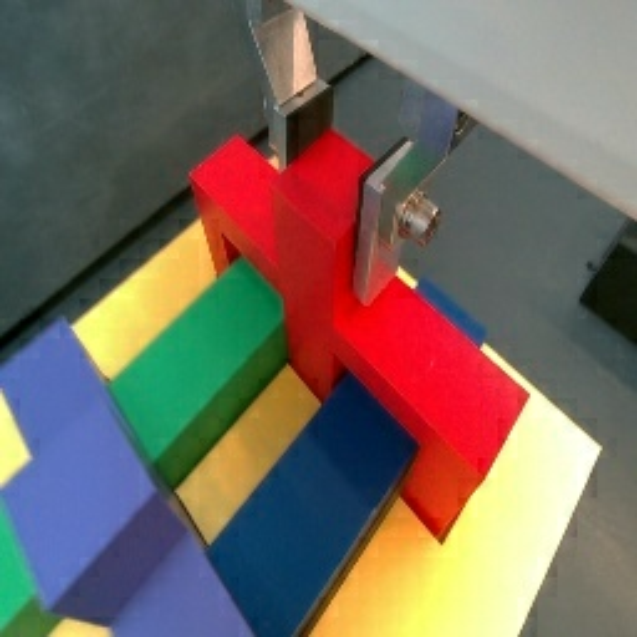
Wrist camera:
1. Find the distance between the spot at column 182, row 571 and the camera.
122 mm
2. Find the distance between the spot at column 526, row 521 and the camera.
167 mm
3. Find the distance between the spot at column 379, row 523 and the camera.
163 mm
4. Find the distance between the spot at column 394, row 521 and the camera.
169 mm
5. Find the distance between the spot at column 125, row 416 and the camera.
159 mm
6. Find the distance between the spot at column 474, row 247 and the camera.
308 mm
